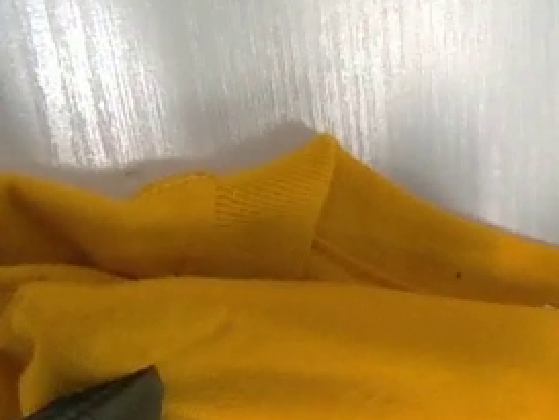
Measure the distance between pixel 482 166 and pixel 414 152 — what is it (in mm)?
17

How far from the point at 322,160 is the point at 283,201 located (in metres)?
0.010

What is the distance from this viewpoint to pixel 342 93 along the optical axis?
157mm

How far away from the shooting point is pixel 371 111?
16.0 cm

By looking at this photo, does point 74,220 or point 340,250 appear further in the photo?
point 340,250

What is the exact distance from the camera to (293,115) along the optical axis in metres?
0.155

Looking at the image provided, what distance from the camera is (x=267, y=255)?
15.3 centimetres

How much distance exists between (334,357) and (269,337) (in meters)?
0.013

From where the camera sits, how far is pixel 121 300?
13.8cm

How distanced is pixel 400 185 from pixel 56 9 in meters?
0.067

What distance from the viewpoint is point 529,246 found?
180mm

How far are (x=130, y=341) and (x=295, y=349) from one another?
27 mm

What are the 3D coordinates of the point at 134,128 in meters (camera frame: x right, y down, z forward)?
(-0.022, -0.013, 0.145)

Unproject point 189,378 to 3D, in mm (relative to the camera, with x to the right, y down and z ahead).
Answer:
(-14, 27, 144)

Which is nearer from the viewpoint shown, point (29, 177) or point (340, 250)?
point (29, 177)

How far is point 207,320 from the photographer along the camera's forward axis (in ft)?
0.465

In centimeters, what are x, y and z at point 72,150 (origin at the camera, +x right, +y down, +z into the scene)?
(-3.1, -0.9, 14.2)

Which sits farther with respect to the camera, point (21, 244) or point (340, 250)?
point (340, 250)

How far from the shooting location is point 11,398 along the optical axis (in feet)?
0.459

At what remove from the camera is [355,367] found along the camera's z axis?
6.00 inches
